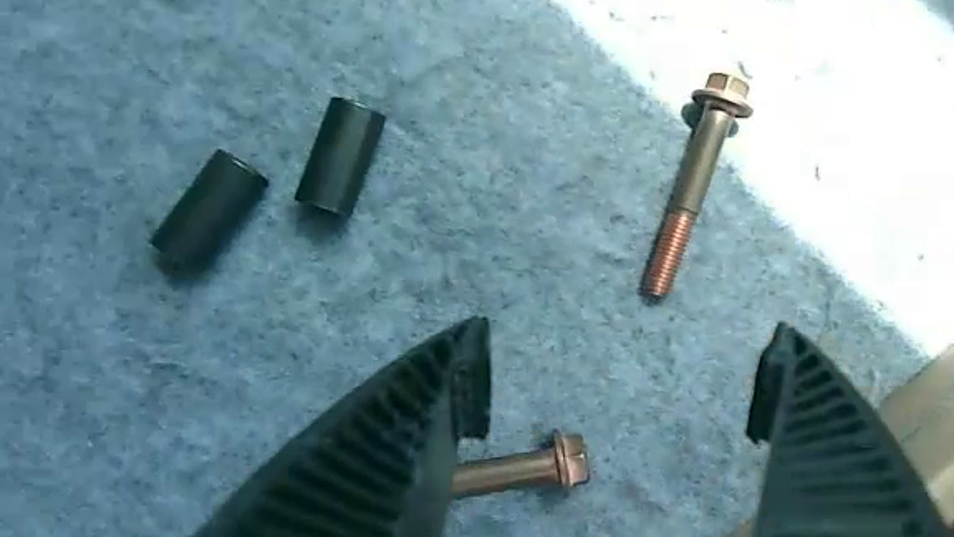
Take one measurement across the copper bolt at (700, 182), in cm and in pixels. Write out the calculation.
True size: about 7.0 cm
Edges: (673, 284), (729, 75)
Apparent size = sqrt((729 - 673)^2 + (284 - 75)^2) = 216 px
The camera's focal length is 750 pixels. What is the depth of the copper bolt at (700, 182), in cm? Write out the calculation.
Depth = focal length * true size / apparent size = 750 * 7.0 / 216 = 24.3 cm
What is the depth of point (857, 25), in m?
0.26
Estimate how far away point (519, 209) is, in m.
0.24
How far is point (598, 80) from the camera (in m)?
0.25
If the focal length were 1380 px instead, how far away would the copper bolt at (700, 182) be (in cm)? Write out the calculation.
Depth = focal length * true size / apparent size = 1380 * 7.0 / 216 = 44.7 cm
